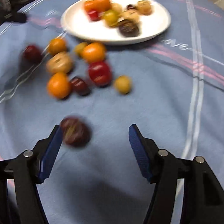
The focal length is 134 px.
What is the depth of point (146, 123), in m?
0.166
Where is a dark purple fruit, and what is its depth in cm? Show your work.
Pixel: (75, 131)
Endpoints: (72, 116), (79, 147)
Size in the image = √((79 - 72)² + (147 - 116)²) = 32 px
Real size ≈ 4.0 cm
Depth = focal length × real size / size in the image = 134 × 4.0 / 32 = 16.8 cm
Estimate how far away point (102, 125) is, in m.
0.175
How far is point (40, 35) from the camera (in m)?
0.310
